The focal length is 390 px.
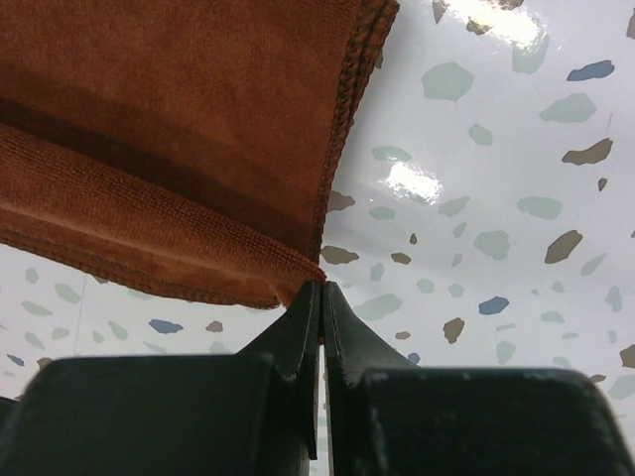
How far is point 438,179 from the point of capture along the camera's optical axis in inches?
6.83

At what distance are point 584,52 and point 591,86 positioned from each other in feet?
0.046

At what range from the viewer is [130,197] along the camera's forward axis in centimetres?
13.7

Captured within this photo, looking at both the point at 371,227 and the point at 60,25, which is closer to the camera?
the point at 60,25

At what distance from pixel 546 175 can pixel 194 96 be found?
151mm

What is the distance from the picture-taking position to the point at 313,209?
0.172 m

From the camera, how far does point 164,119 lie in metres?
0.157

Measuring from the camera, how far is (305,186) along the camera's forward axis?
0.550ft

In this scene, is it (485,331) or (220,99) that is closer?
(220,99)

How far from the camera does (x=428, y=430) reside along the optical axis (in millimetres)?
30

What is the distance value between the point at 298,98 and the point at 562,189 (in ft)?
0.403

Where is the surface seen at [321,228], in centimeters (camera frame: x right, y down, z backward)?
(-0.2, -0.7, -17.6)

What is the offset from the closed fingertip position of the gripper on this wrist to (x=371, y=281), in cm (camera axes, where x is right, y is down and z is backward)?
(2.6, 0.2, -5.6)

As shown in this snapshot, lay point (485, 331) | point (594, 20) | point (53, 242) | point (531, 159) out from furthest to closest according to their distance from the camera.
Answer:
point (485, 331) > point (53, 242) > point (531, 159) > point (594, 20)

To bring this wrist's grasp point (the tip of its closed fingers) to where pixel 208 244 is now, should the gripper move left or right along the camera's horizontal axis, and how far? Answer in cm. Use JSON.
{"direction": "left", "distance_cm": 4.1}

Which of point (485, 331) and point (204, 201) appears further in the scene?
point (485, 331)

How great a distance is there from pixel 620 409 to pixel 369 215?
21.9 centimetres

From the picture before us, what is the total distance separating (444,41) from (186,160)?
0.371ft

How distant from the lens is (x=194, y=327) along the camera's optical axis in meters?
0.229

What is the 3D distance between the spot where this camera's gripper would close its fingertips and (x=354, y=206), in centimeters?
5.1

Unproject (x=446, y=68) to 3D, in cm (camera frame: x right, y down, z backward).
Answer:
(4.7, -6.7, -14.9)

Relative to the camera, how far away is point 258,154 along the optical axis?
0.162m

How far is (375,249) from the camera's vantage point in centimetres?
19.4

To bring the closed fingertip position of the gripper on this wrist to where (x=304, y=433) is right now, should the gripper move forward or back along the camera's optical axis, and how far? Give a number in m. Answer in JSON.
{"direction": "back", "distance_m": 0.094}

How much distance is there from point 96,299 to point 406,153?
188mm

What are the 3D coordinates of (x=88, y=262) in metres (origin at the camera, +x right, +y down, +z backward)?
(-0.120, 0.009, -0.197)

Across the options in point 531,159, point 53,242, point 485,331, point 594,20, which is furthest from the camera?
point 485,331
